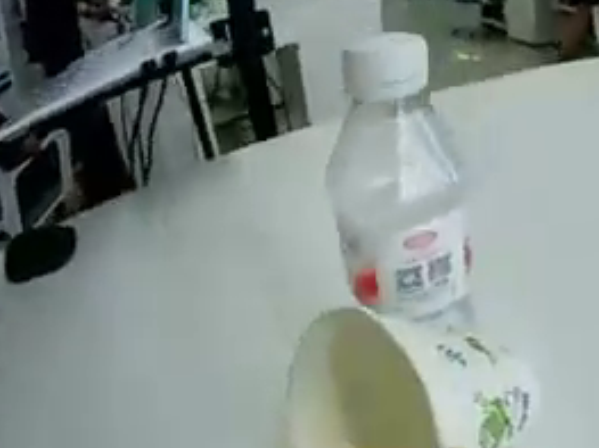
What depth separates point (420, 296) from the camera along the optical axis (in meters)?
0.195

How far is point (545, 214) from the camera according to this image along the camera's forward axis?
13.68 inches

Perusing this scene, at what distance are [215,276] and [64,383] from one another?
0.149 m

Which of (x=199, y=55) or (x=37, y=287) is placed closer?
(x=37, y=287)

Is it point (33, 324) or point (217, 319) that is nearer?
point (217, 319)

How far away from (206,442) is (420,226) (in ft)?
0.560

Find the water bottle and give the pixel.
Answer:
(401,210)

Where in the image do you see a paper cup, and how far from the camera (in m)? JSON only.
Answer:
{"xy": [395, 392], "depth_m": 0.148}

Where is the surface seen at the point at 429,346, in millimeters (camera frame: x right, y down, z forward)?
(38, 37, 137)

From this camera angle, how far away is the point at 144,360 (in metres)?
0.317

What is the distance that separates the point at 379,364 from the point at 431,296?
2.14 inches

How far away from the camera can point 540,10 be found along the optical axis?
333.6 cm

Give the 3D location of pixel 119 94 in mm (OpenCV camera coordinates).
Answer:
(-201, -136, 482)

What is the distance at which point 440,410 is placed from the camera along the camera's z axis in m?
0.120

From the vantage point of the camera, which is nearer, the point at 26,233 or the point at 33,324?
the point at 33,324

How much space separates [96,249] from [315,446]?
1.245ft

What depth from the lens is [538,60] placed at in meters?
3.318

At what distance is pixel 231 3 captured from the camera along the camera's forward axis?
0.603m

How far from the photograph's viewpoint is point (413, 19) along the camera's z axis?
453.3 cm
